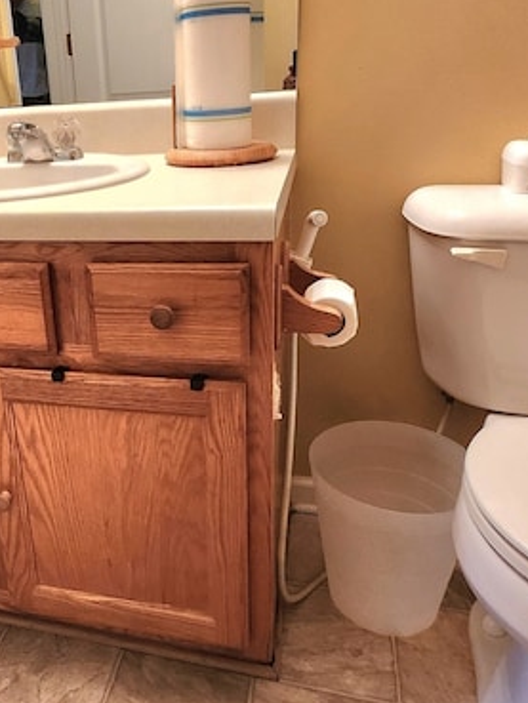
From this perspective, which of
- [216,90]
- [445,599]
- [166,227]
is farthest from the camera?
[445,599]

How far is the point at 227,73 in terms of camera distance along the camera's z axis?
1.08 m

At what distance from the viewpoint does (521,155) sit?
45.4 inches

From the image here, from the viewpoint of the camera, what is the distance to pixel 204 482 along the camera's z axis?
0.95 metres

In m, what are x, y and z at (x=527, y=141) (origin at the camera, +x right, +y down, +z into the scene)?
(0.42, -0.36, 1.18)

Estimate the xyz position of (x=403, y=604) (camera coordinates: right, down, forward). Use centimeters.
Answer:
(23, 45, 128)

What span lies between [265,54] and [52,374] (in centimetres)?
75

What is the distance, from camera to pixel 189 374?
0.89 metres

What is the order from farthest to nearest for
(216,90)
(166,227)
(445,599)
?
(445,599) > (216,90) > (166,227)

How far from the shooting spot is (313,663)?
123cm

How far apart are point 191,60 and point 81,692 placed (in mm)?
1112

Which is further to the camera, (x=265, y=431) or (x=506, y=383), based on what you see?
(x=506, y=383)

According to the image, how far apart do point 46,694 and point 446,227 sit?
1.04m

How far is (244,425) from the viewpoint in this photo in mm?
909

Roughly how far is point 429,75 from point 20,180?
78 cm

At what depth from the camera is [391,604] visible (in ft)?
4.21

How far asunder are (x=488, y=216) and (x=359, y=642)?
2.59ft

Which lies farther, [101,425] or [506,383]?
[506,383]

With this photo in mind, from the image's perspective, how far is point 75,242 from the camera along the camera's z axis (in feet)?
2.72

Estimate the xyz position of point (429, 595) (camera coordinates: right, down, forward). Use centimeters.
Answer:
(28, 43, 129)

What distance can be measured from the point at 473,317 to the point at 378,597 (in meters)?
0.53

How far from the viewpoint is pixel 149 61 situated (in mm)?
1288
